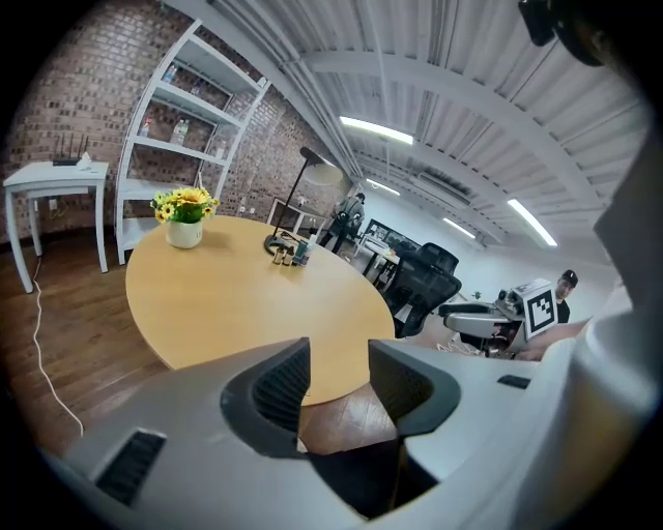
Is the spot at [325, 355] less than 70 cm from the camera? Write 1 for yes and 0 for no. 1
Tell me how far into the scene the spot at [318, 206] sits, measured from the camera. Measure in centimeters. 486.7
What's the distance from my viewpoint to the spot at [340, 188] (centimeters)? 541.1
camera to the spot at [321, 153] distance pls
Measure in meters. 3.506
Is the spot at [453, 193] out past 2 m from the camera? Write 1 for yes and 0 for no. 1
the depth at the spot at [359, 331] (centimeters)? 44.6
